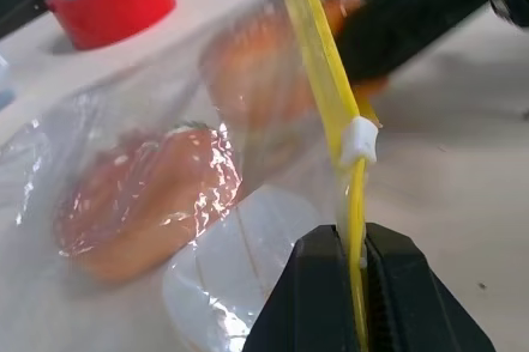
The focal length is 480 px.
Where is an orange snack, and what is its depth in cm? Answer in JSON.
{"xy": [151, 193], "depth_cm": 19.4}
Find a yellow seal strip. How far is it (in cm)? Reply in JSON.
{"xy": [338, 107], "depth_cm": 10.9}
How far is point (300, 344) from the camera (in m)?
0.062
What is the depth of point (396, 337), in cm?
6.4
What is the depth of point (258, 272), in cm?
15.8
